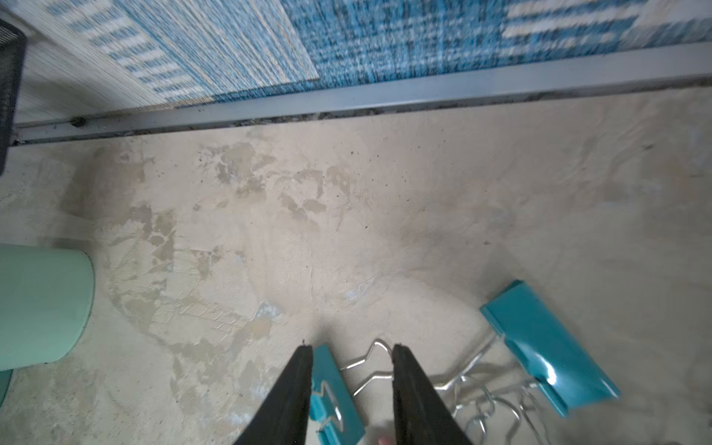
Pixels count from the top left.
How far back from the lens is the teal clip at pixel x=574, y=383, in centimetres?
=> About 10.8 cm.
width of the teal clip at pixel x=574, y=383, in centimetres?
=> Maybe 2.5 cm.
